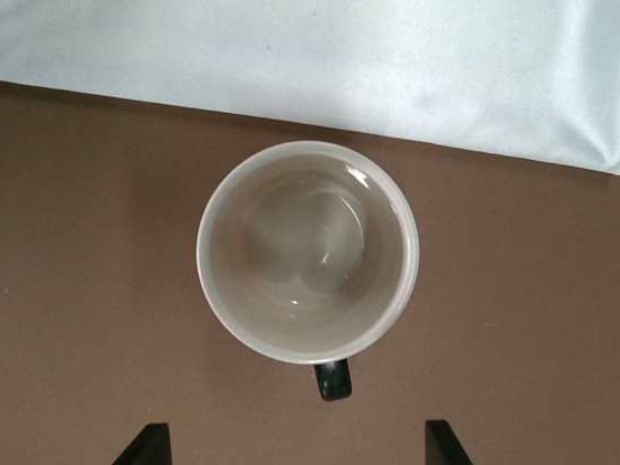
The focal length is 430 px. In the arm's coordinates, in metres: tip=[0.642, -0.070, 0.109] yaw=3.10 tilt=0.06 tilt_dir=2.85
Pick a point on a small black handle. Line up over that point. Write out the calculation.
Small black handle: at (333, 375)
Where the gripper would land: (299, 340)
Offset right in the picture ≈ 0.017 m
Offset up in the picture ≈ 0.002 m
Picture right, in the arm's axes = (cos(yaw), sin(yaw)) = (cos(3.10), sin(3.10)) = (-0.999, 0.042)
Picture up, in the arm's axes = (-sin(yaw), cos(yaw)) = (-0.042, -0.999)
Move = offset right · picture right + offset up · picture up = 0.017 · (-0.999, 0.042) + 0.002 · (-0.042, -0.999) = (-0.017, -0.001) m
Goal = tip + move = (0.642, -0.070) + (-0.017, -0.001) = (0.625, -0.071) m
Distance to move = √((-0.017)² + (-0.001)²) = 0.017 m
Lined up before the move (within 0.02 m)? 0.017 < 0.02, so yes
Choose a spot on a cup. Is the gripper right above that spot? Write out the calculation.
Cup: at (308, 243)
Where the gripper would land: (299, 340)
Offset right in the picture ≈ 0.007 m
Offset up in the picture ≈ 0.062 m
Picture right, in the arm's axes = (cos(yaw), sin(yaw)) = (cos(3.10), sin(3.10)) = (-0.999, 0.042)
Picture up, in the arm's axes = (-sin(yaw), cos(yaw)) = (-0.042, -0.999)
Move = offset right · picture right + offset up · picture up = 0.007 · (-0.999, 0.042) + 0.062 · (-0.042, -0.999) = (-0.010, -0.062) m
Goal = tip + move = (0.642, -0.070) + (-0.010, -0.062) = (0.632, -0.132) m
Distance to move = √((-0.010)² + (-0.062)²) = 0.063 m
Lined up (within 0.02 m)? 0.063 ≥ 0.02, so no
